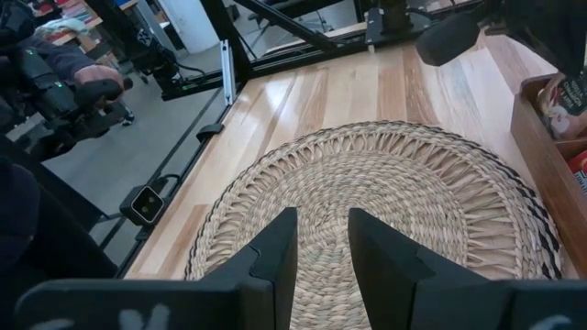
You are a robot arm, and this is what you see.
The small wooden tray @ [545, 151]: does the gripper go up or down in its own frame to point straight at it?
down
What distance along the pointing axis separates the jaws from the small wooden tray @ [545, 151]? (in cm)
15.4
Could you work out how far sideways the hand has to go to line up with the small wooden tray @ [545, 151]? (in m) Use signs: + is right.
0.211
